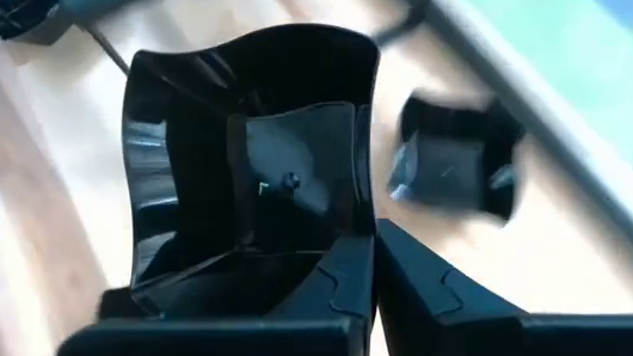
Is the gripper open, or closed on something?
Closed on something
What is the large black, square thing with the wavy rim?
A square bowl or dish
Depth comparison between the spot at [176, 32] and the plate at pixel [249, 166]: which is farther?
the spot at [176, 32]
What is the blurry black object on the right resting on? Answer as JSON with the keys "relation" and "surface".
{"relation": "on", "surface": "light wood-coloured surface"}
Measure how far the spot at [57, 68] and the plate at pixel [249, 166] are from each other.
approx. 11 inches
